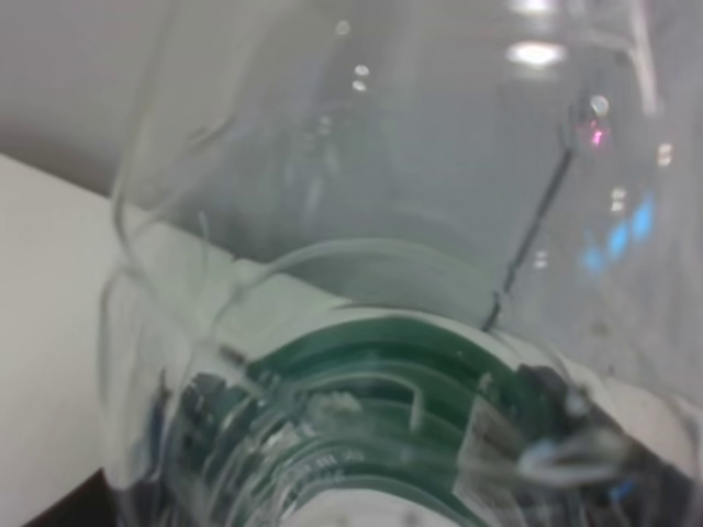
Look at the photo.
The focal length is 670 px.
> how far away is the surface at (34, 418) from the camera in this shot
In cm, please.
Close to 29.0 cm.
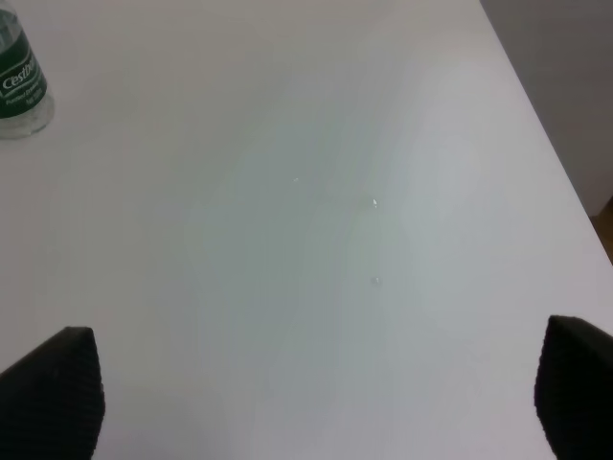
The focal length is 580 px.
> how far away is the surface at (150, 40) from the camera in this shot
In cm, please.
Close to 48.1 cm.
